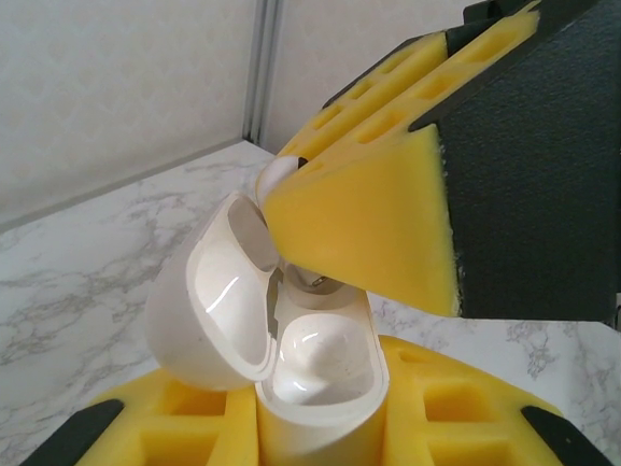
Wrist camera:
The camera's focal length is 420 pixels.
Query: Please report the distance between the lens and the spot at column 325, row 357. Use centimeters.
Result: 7.3 cm
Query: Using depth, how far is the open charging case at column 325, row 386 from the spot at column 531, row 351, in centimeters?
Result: 55.0 cm
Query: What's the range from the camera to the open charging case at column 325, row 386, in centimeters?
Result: 6.8 cm
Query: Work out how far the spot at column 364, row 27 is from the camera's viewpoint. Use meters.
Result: 0.684 m
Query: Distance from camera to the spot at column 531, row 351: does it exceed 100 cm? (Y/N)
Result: N
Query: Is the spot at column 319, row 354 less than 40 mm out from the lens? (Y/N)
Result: N
